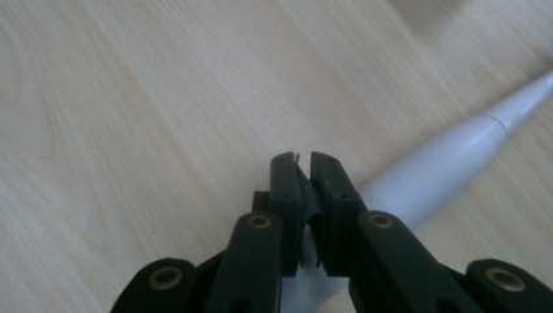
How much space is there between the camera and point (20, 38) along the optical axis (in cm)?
12.8

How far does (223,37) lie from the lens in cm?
13.8

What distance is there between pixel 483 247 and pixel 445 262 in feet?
0.068

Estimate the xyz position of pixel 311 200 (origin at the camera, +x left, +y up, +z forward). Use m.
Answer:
(-0.010, -0.013, 0.083)

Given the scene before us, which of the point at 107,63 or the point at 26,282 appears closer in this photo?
the point at 26,282

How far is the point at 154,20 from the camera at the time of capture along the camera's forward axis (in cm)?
13.6

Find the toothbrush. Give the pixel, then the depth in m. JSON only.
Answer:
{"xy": [445, 162], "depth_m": 0.129}

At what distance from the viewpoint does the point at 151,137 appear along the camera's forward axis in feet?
0.408

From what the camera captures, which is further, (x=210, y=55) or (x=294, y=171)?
(x=210, y=55)

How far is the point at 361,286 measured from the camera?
0.066 meters

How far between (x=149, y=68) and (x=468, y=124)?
0.156 meters

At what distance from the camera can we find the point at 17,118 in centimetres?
12.1

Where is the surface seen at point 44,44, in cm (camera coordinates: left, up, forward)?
(10.6, 5.1, 12.9)

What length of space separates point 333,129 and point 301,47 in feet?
0.146

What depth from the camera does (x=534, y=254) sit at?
13.1cm

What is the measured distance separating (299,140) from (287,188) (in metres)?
0.054

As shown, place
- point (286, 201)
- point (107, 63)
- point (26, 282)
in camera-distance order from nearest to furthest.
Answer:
point (286, 201), point (26, 282), point (107, 63)

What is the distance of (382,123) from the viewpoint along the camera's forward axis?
0.448 feet
